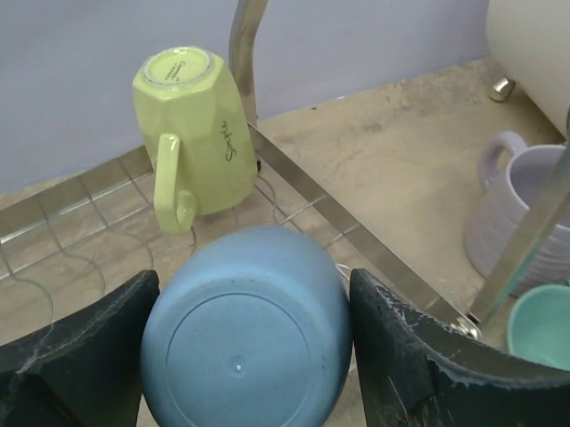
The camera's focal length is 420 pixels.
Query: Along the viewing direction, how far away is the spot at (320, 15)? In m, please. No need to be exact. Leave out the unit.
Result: 0.44
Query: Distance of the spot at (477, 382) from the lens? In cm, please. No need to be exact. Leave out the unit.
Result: 5
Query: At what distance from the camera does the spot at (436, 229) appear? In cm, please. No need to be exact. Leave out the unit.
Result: 39
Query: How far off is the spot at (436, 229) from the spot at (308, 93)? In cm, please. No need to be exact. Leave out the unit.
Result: 23
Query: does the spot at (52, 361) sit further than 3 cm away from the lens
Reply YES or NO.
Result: YES.
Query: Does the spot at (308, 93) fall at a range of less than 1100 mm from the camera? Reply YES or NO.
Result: YES.
